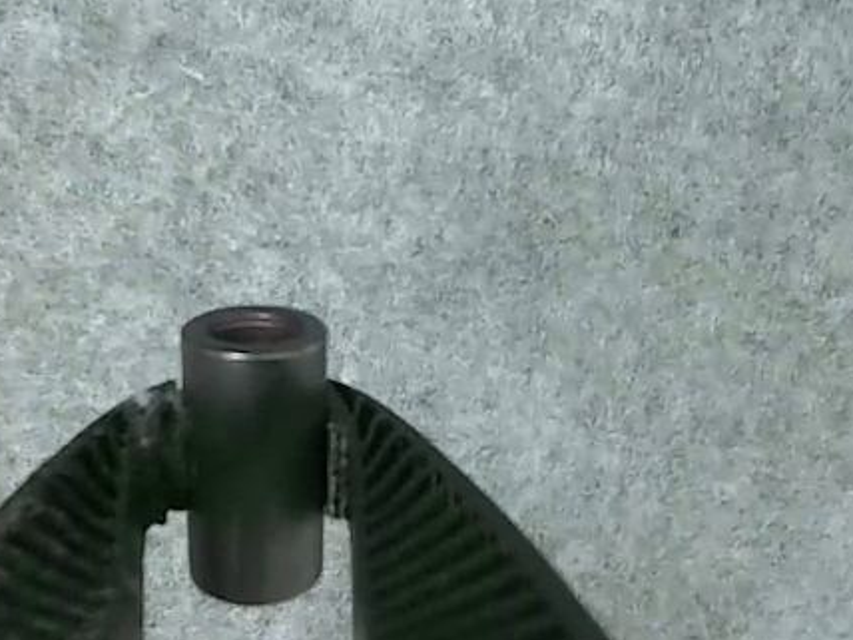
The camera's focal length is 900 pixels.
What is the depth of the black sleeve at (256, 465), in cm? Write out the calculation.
Actual size ~ 4.3 cm
Endpoints: (256, 306), (256, 603)
Size in the image = 603 - 306 = 297 px
Distance from the camera = focal length * actual size / size in the image = 900 * 4.3 / 297 = 13.0 cm
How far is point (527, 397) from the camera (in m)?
0.226
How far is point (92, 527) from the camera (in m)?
0.101
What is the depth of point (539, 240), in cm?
21.9
